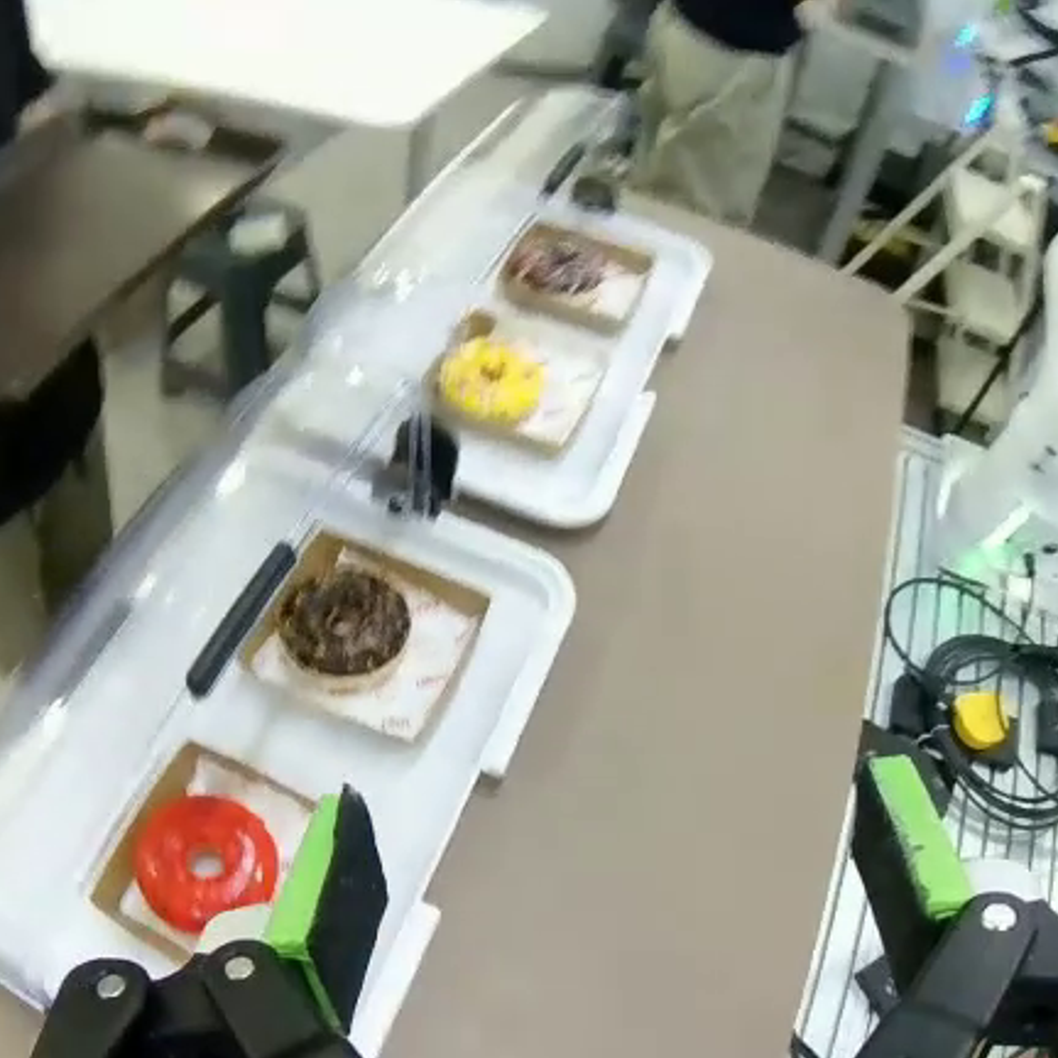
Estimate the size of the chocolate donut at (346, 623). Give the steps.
Actual size ≈ 9.4 cm
Opposite edges: (277, 624), (410, 624)
Size in pixels = 410 - 277 = 133 px
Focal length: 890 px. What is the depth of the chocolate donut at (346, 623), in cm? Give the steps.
Depth = focal length · actual size / size in pixels = 890 · 9.4 / 133 = 62.9 cm
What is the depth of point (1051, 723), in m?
0.84
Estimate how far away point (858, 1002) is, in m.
0.65
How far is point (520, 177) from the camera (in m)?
0.71
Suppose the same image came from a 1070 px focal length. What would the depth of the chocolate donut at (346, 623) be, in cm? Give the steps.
Depth = focal length · actual size / size in pixels = 1070 · 9.4 / 133 = 75.6 cm
